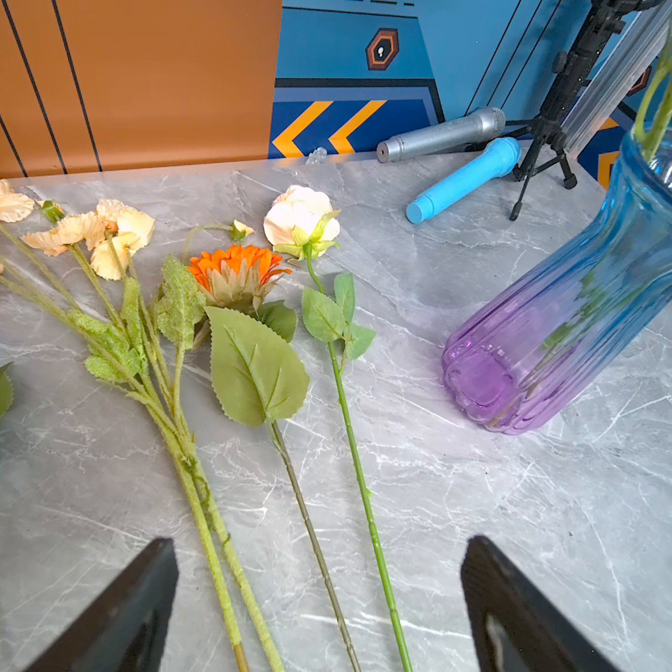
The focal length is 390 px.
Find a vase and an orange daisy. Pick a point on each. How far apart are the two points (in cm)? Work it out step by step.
Vase: pixel (536, 346), depth ≈ 28.3 cm
Orange daisy: pixel (237, 276), depth ≈ 30.0 cm
Difference in the image plane ≈ 22.9 cm
Depth difference = 30.0 - 28.3 = 1.7 cm
Distance = √(difference in the image plane² + depth difference²) = √(22.9² + 1.7²) = 23.0 cm
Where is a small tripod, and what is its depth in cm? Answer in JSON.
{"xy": [574, 63], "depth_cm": 47.8}
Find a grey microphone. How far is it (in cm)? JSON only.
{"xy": [478, 127], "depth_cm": 58.1}
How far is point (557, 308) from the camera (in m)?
0.265
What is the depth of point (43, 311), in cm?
32.3
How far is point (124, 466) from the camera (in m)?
0.276
